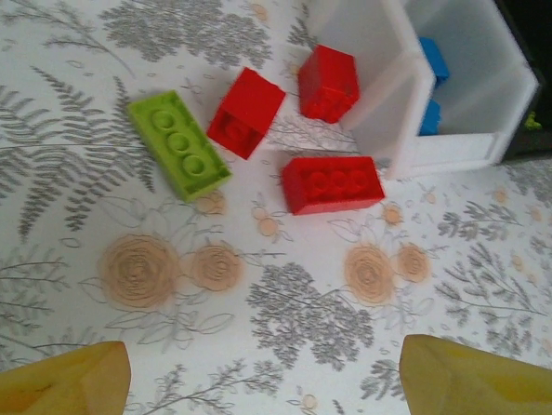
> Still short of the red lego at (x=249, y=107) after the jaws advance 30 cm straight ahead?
No.
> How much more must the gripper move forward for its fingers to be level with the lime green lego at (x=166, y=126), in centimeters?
Approximately 14.5 cm.
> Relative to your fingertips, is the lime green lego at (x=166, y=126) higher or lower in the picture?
The lime green lego at (x=166, y=126) is higher in the picture.
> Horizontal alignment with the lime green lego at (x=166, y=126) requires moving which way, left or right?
That's left.
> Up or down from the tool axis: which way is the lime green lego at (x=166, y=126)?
You'd move up.
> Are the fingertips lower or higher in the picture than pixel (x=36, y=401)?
The fingertips are higher in the picture.
